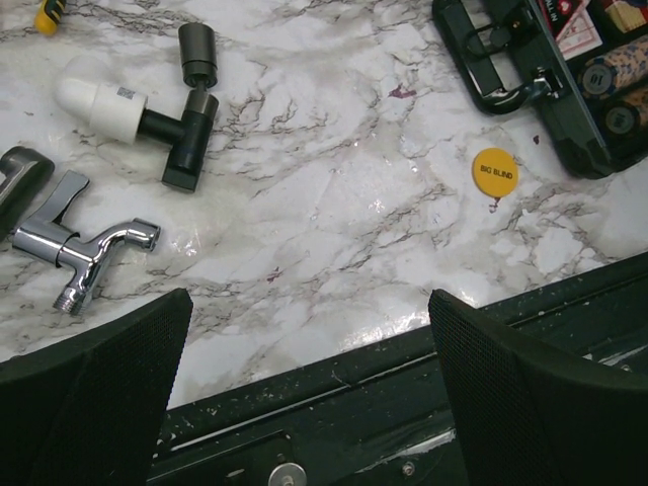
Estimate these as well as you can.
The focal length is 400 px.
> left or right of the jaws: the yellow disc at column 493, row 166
Right.
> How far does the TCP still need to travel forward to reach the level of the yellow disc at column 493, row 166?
21.8 cm.
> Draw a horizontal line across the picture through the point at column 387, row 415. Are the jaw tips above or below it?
Above.
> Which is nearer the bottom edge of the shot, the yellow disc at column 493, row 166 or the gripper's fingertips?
The gripper's fingertips.
